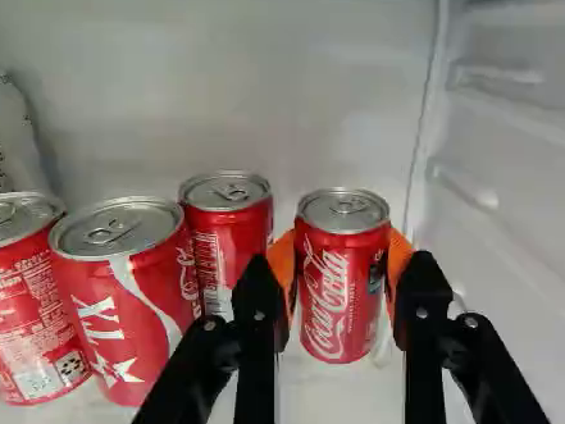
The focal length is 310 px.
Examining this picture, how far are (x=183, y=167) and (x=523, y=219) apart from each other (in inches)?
9.89

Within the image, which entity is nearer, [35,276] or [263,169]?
[35,276]

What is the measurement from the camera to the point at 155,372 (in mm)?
178

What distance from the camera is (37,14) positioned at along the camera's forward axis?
21.2 cm

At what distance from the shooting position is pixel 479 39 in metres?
0.195

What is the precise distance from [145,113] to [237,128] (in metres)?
0.065

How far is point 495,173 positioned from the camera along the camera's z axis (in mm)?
191

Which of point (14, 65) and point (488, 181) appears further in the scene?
point (14, 65)

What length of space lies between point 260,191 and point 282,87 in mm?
93

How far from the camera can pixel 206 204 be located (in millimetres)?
188

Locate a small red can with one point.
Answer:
(342, 285)

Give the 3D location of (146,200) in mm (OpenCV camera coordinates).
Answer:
(-74, -7, 186)

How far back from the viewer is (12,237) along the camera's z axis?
155 mm

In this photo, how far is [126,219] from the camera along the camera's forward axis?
6.65 inches

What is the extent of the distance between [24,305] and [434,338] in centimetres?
18.2

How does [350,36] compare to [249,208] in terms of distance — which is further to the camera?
[350,36]

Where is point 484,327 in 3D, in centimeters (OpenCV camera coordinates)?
(7.8, 4.5, 10.9)

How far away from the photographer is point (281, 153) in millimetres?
262
